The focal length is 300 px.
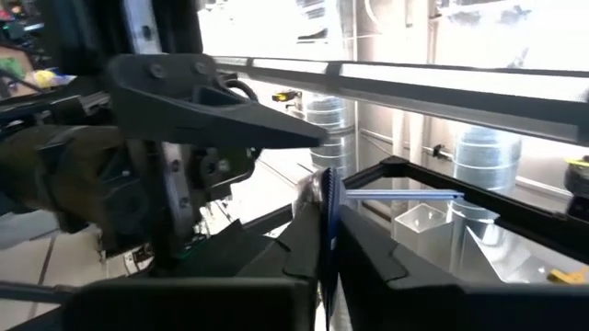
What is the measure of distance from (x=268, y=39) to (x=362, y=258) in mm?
3254

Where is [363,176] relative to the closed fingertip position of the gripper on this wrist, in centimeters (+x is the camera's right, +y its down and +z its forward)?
(17.3, 0.2, 69.6)

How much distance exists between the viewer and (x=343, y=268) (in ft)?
0.28

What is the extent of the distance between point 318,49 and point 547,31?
5.344 feet

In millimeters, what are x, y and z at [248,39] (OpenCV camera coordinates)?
(-532, -1417, 3282)

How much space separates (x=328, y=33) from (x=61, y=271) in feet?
11.85

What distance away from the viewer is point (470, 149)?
155.9 cm

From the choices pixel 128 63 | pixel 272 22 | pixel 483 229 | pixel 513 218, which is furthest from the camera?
pixel 272 22

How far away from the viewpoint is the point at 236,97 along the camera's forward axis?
5.26 inches

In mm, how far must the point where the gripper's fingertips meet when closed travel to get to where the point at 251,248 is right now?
47

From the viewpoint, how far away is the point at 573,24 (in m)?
1.23

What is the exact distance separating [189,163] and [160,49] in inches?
2.35

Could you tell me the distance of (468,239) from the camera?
5.482 feet

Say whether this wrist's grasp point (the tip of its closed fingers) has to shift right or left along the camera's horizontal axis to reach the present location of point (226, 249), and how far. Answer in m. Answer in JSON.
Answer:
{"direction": "left", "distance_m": 0.043}

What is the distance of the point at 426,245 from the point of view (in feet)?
6.29

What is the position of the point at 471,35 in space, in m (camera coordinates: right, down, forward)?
(0.938, -0.710, 1.577)

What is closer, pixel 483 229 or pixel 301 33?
pixel 483 229

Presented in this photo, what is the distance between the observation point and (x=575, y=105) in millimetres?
826

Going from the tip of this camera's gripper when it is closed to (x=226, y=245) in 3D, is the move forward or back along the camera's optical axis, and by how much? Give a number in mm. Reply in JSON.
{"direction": "forward", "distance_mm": 36}

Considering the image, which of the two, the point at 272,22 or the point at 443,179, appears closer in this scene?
the point at 443,179

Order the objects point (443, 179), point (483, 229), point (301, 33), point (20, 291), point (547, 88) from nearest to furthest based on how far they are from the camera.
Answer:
1. point (20, 291)
2. point (443, 179)
3. point (547, 88)
4. point (483, 229)
5. point (301, 33)

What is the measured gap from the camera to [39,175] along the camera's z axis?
0.16 metres

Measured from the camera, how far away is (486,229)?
5.526ft

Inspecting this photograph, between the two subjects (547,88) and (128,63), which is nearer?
(128,63)

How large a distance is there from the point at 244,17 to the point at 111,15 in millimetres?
3456

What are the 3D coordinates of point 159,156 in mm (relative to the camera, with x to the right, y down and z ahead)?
(-68, -6, 147)

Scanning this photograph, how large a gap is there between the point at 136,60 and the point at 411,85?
4.450ft
